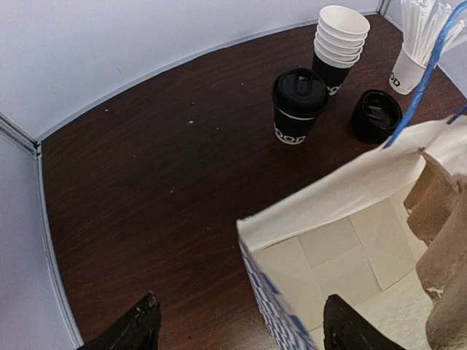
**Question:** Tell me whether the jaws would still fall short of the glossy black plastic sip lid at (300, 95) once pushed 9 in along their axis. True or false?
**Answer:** true

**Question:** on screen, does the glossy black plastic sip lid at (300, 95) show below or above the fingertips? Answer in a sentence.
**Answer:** In the shot, the glossy black plastic sip lid at (300, 95) is above the fingertips.

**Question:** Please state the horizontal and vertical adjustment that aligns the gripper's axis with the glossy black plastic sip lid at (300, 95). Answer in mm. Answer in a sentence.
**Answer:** Aligning the claw with the glossy black plastic sip lid at (300, 95) in the tool frame takes 83 mm right and 65 mm up.

